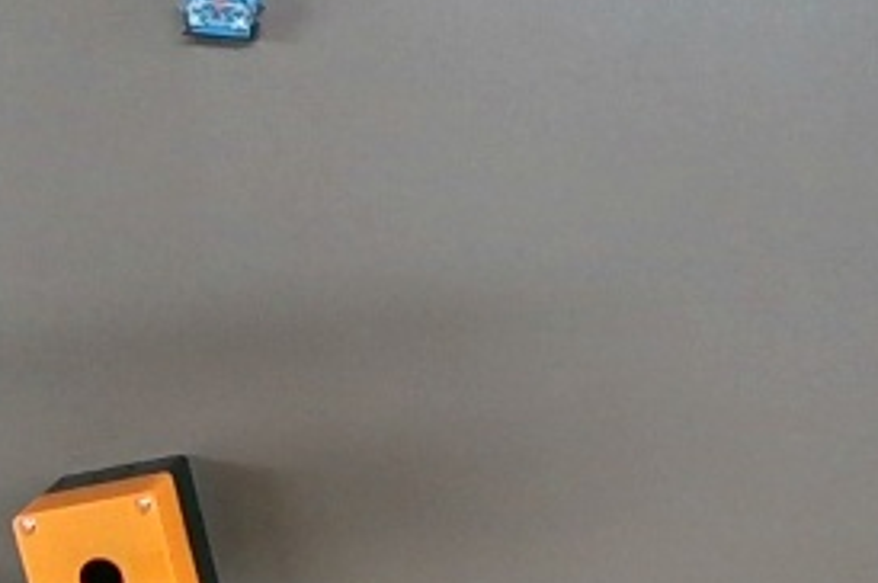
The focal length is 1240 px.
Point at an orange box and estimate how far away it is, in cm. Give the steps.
Position in the image: (116, 558)
Opposite edges: (25, 582), (207, 541)
Apparent size = sqrt((207 - 25)^2 + (582 - 541)^2) = 187 px
Real size: about 8.9 cm
Distance = focal length * real size / apparent size = 1240 * 8.9 / 187 = 59.0 cm
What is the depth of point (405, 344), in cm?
64.2
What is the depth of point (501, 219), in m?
0.63
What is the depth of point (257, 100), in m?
0.62
